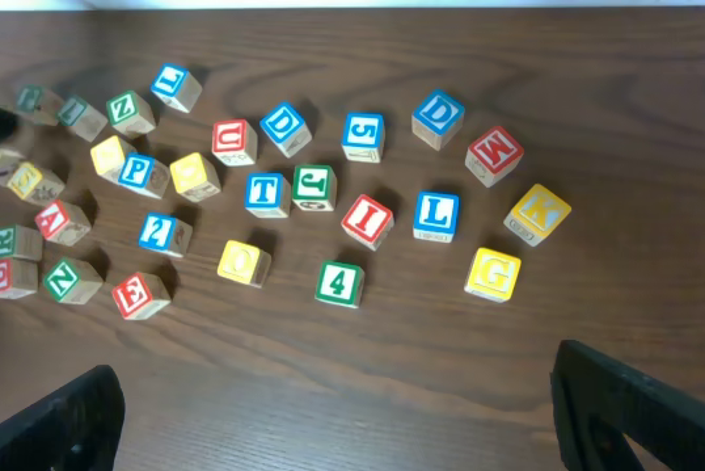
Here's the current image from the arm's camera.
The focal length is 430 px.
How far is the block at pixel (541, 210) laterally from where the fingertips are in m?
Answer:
right 0.154
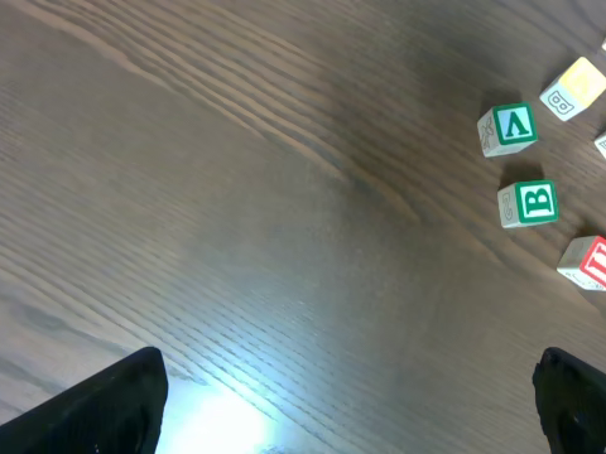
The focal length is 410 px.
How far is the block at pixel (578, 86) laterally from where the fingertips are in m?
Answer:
right 0.175
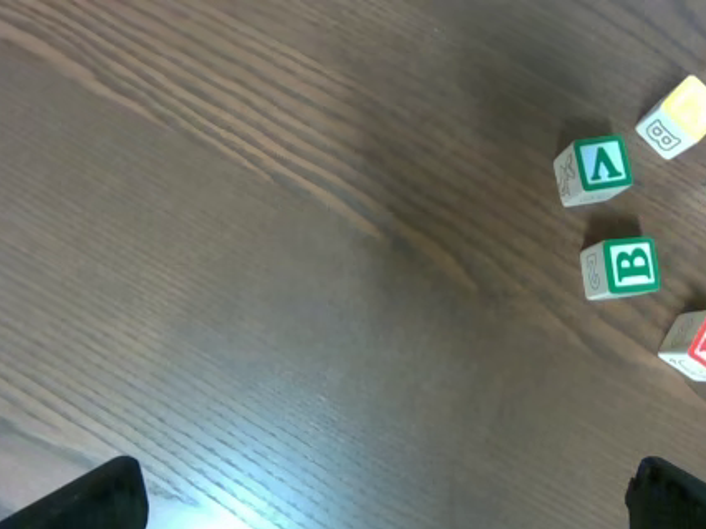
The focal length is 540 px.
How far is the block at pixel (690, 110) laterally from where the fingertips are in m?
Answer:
right 0.177
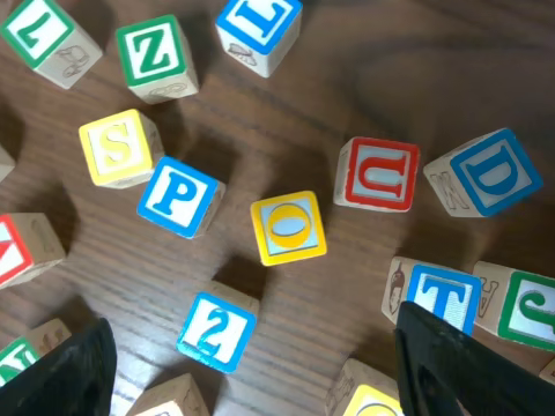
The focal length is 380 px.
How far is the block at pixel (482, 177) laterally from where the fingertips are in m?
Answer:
right 0.103
